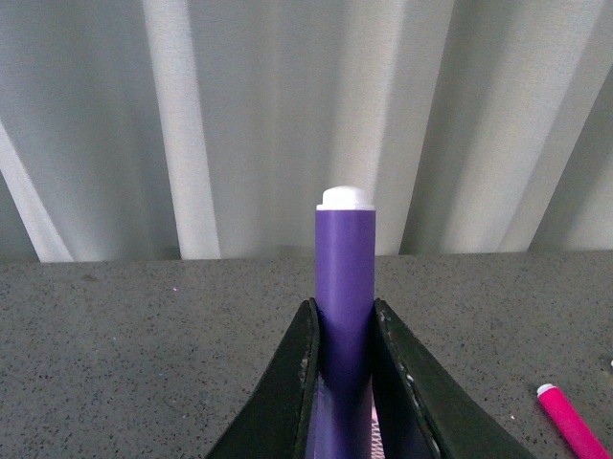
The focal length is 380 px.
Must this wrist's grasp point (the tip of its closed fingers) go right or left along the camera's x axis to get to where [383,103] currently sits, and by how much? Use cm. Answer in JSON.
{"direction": "right", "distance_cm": 5.9}

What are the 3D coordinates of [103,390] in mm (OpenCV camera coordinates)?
(-144, 111, 270)

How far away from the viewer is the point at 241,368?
294mm

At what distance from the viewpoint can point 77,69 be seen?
1.025ft

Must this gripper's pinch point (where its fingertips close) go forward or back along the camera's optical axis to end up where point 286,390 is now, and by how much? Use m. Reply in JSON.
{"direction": "back", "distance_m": 0.036}

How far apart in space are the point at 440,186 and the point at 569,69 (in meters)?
0.16

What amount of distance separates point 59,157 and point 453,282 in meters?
0.40

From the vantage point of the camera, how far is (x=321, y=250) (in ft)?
0.30

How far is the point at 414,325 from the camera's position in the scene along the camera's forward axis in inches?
13.63

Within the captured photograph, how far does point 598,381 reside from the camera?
30.8 cm

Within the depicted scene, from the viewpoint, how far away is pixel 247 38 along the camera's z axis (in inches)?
12.10

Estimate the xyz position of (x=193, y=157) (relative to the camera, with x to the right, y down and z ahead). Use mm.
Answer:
(-100, -69, 341)

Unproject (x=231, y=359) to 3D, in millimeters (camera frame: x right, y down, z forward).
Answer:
(-59, 98, 302)

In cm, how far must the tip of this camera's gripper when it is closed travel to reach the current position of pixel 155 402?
22.1

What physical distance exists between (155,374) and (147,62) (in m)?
0.25

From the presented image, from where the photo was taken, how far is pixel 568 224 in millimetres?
488

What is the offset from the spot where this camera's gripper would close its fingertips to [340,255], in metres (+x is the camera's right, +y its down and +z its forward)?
(-0.001, -0.017, -0.013)

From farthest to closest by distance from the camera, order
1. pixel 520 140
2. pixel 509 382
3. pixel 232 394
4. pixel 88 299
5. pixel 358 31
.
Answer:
pixel 520 140 > pixel 88 299 > pixel 358 31 > pixel 509 382 > pixel 232 394

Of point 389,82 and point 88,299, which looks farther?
point 88,299

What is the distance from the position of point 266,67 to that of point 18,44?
0.615ft

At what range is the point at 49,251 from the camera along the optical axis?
0.39m

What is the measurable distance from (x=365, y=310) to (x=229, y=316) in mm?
272

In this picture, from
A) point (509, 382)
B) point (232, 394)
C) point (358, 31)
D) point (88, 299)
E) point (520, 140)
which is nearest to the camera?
point (232, 394)

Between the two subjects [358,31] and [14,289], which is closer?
[358,31]

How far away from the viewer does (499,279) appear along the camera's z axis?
417mm

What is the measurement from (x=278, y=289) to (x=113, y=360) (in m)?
0.15
